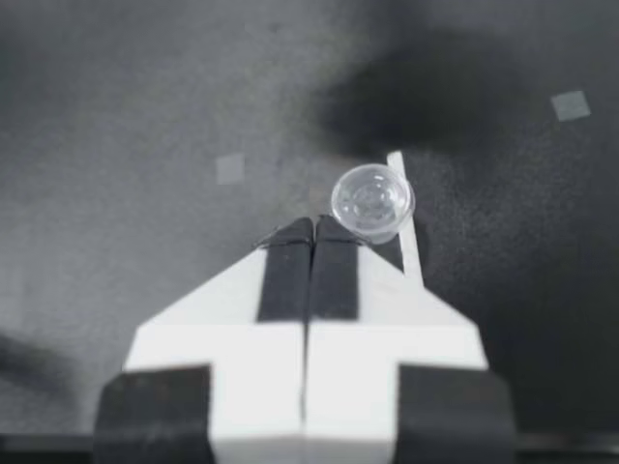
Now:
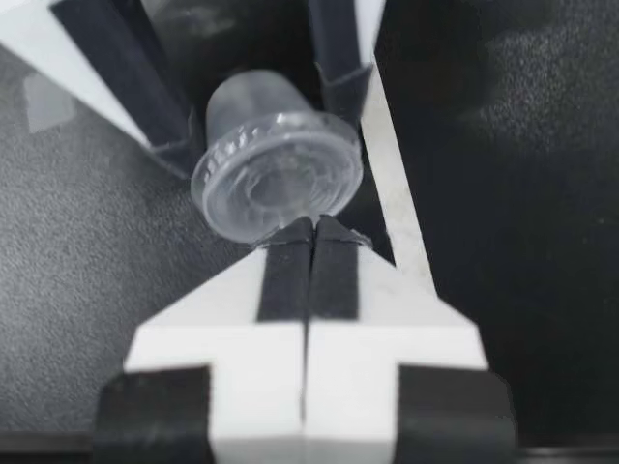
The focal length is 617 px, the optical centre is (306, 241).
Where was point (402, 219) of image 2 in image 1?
[408, 243]
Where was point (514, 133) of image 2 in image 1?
[466, 209]
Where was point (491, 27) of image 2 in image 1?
[460, 161]
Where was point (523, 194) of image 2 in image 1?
[468, 237]
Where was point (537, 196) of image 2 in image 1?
[474, 238]
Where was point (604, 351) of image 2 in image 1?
[500, 312]
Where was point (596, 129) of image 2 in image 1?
[505, 211]
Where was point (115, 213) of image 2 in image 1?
[259, 227]
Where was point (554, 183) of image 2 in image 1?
[483, 233]
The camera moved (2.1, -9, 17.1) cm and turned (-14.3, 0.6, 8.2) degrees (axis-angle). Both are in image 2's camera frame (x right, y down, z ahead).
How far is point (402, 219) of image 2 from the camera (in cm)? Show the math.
Same point in image 1: (408, 243)
Lens distortion: small
Without the rotation = (408, 243) rotated by (14.3, -0.6, -8.2) degrees = (393, 72)
Disparity in y = 72 - 219 = -147 px
Pixels from centre = 72 - 241 = -169 px
Depth = (focal length * move down - pixels from centre * move ahead) / disparity = (617 * (-9) - (-169) * 17.1) / (-147) = (-5553 - (-2889.9)) / (-147) = -2663.1 / (-147) = 18.1 cm
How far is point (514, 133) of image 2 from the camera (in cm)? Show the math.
Same point in image 1: (466, 209)
Lens distortion: small
Without the rotation = (466, 209) rotated by (14.3, -0.6, -8.2) degrees = (449, 26)
Disparity in y = 26 - 133 = -107 px
Pixels from centre = 26 - 241 = -215 px
Depth = (focal length * move down - pixels from centre * move ahead) / disparity = (617 * (-9) - (-215) * 17.1) / (-107) = (-5553 - (-3676.5)) / (-107) = -1876.5 / (-107) = 17.5 cm
